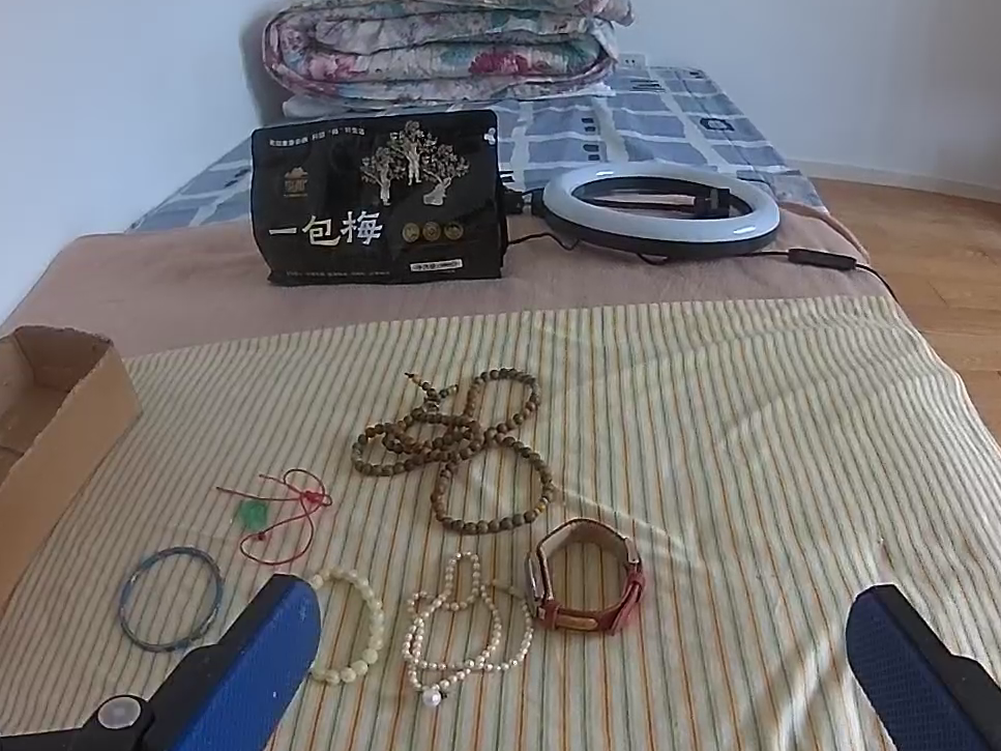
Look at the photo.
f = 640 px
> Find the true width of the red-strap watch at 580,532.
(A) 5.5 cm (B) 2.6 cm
A
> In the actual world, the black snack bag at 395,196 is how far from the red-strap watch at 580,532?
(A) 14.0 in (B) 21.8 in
A
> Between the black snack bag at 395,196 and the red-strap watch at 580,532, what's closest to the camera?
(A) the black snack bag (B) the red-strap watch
B
